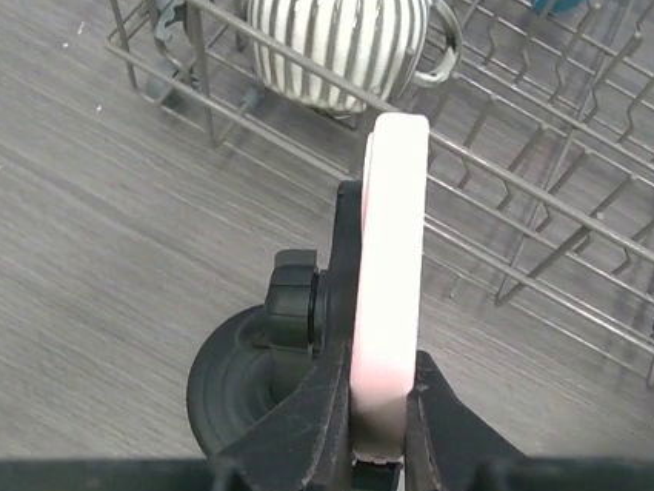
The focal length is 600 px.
(1) Relative to the camera, is pixel (414, 300) farther off than pixel (296, 71)? Yes or no?
Solution: No.
(2) Which of pixel (342, 488) and pixel (117, 380) is the camera farther from?
Solution: Pixel (117, 380).
(3) Estimate, in the real 3D scene, the distance from pixel (137, 240) to pixel (117, 380).
Solution: ~3.5 inches.
